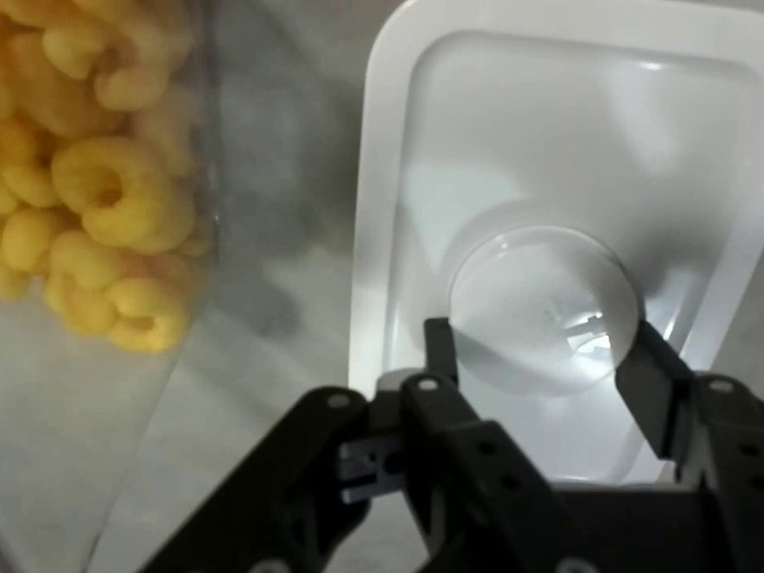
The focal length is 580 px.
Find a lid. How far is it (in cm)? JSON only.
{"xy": [585, 134], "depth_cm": 13.8}
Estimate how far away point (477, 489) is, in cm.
8.6
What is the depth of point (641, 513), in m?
0.09
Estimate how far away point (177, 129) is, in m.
0.20
